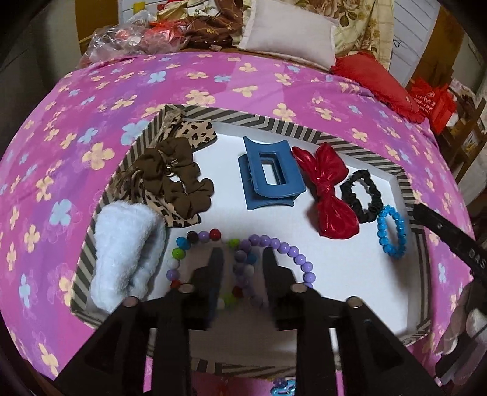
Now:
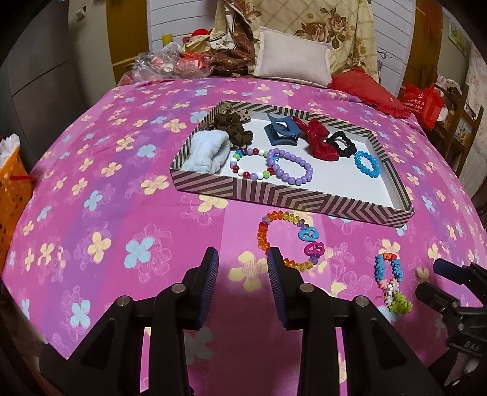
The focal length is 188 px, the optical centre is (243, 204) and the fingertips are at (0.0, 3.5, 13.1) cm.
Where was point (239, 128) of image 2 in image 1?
[186, 179]
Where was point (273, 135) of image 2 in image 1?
[252, 189]
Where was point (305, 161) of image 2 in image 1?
[304, 257]
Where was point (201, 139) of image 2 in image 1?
[106, 234]
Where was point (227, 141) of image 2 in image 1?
[159, 226]
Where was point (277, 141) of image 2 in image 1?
[258, 203]
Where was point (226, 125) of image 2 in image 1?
[159, 177]
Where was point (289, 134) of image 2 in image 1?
[281, 193]
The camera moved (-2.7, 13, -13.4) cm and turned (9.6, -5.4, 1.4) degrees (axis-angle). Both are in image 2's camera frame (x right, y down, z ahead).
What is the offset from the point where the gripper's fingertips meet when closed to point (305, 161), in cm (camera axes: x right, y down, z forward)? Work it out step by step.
Same point in image 1: (304, 257)
Lens distortion: small
With the camera's turn undone = (304, 257) rotated by (-9.6, 5.4, -1.4) degrees = (331, 294)
Parallax in y = 294 − 161 = 133 px
Pixels from centre = 294 − 204 = 90 px
Depth = (focal length × move down − pixels from centre × move ahead) / parallax = (188 × 13 − 90 × (-13.4)) / 133 = (2444 − (-1206)) / 133 = 3650 / 133 = 27.4 cm
Right of the camera ≈ 9.5 cm
Down from the camera ≈ -6.7 cm
Offset = (right, down, depth) − fingertips = (9.5, -6.7, 27.4) − (0.0, 3.5, 13.1) = (9.5, -10.2, 14.3) cm
Between the fingers? no
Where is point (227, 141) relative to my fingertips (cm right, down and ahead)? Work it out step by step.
Same point in image 1: (159, 226)
Lens distortion: small
With the camera's turn undone = (159, 226) rotated by (-9.6, 5.4, -1.4) degrees = (178, 259)
Parallax in y = 259 − 141 = 118 px
Pixels from centre = 259 − 204 = 55 px
Depth = (focal length × move down − pixels from centre × move ahead) / parallax = (188 × 13 − 55 × (-13.4)) / 118 = (2444 − (-737)) / 118 = 3181 / 118 = 27.0 cm
Right of the camera ≈ -2.4 cm
Down from the camera ≈ -9.4 cm
Offset = (right, down, depth) − fingertips = (-2.4, -9.4, 27.0) − (0.0, 3.5, 13.1) = (-2.4, -12.9, 13.9) cm
Between the fingers? no
